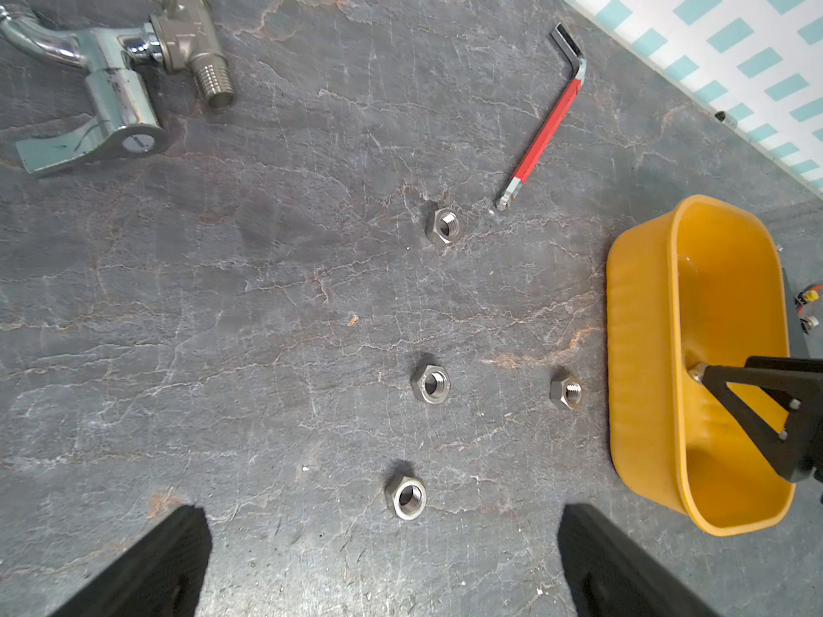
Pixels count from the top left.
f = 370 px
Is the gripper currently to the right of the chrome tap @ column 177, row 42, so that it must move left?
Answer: Yes.
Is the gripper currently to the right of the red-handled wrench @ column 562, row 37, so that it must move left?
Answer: No.
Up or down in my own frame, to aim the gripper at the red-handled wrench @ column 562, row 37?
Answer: Up.
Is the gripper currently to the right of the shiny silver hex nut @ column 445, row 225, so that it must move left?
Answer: No.
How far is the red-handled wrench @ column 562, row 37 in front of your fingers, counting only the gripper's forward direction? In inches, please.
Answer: About 13.8 inches.
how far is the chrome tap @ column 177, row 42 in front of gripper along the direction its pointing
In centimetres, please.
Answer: About 17.7 centimetres.
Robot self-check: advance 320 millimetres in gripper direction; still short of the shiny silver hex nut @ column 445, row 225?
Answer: No.
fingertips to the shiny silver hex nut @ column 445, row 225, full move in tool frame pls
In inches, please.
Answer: 2.0 inches right, 0.9 inches up, 8.3 inches forward.
